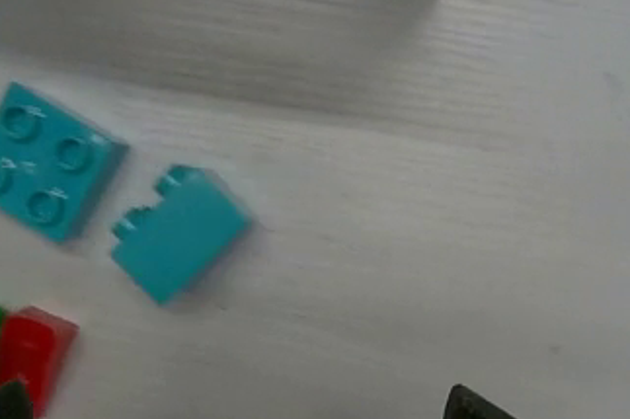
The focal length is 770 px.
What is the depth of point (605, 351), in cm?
22.4
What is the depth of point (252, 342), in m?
0.228
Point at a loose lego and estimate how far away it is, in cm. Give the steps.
Location: (178, 230)
Edge pixels: (131, 277), (222, 186)
Apparent span = √((222 - 131)² + (277 - 186)²) = 129 px
Physical span ≈ 3.3 cm
Distance from the camera = focal length · physical span / apparent span = 770 · 3.3 / 129 = 19.7 cm
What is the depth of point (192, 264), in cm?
19.3
